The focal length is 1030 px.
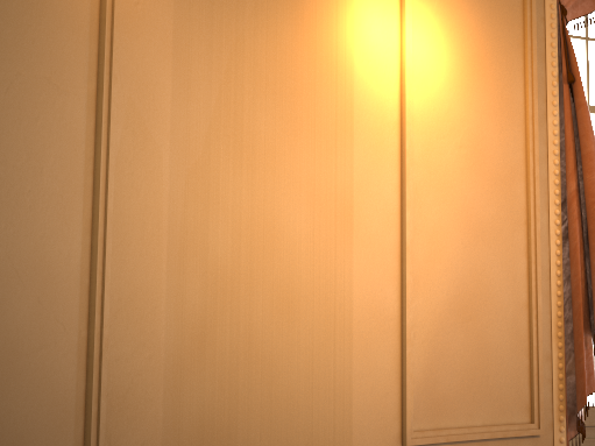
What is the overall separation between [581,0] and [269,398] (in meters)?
2.20

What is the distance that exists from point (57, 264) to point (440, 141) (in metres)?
1.78

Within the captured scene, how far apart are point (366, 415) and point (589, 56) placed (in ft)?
6.65

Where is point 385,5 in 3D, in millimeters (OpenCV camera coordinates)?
(296, -727, 3434)

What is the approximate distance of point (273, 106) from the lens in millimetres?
2960

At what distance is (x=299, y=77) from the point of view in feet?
10.1

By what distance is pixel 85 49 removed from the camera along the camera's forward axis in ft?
7.42

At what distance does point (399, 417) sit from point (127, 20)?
1.58 meters

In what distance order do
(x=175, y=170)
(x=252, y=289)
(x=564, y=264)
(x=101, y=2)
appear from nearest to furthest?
(x=101, y=2) → (x=175, y=170) → (x=252, y=289) → (x=564, y=264)

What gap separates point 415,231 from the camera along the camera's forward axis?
11.3 feet

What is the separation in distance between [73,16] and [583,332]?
2368 millimetres

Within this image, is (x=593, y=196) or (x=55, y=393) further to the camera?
(x=593, y=196)

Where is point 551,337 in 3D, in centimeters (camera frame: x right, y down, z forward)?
(95, 43, 381)

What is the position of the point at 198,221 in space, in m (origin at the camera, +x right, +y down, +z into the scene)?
(-0.25, 0.00, 2.64)

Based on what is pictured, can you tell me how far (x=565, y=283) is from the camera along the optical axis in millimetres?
3970

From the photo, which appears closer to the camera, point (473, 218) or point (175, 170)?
point (175, 170)

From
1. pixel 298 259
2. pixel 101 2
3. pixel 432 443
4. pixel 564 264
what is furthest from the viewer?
pixel 564 264

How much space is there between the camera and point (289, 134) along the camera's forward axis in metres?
3.01

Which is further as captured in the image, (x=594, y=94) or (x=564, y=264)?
(x=594, y=94)

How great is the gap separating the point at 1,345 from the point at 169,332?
1.97 feet

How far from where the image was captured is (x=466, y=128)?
12.0ft

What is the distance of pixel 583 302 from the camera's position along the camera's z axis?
12.5 feet

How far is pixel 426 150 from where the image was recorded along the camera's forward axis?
11.5ft
